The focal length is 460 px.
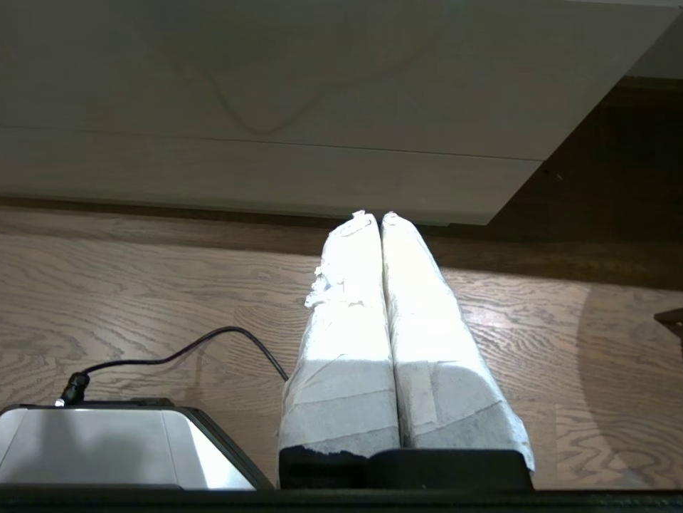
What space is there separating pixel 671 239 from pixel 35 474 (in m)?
1.143

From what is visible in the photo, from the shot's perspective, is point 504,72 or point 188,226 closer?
point 504,72

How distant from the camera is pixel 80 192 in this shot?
2.679 feet

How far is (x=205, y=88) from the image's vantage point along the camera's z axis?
19.07 inches

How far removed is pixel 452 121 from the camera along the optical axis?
510mm

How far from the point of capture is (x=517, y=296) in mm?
879

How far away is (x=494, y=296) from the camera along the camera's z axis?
880 millimetres

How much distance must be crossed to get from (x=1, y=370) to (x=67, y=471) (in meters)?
0.421

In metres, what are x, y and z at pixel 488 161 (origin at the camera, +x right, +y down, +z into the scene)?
(0.190, -0.123, 0.594)

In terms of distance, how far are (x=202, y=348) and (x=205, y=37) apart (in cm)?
60.2

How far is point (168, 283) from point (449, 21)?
0.724m

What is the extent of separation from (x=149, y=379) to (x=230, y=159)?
46.4 centimetres

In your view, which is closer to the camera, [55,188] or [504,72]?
[504,72]

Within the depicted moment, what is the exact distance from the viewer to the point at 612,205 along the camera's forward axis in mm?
929

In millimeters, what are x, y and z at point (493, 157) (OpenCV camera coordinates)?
(193, -126, 585)

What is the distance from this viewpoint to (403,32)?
38.7cm

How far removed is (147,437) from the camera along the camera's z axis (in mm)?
575

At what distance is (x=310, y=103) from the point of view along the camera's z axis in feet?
1.638

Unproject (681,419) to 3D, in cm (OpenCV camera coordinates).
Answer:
(61.1, 29.3, 81.4)

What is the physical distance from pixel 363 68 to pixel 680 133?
88.8 cm

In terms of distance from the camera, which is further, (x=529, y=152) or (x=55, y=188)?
(x=55, y=188)
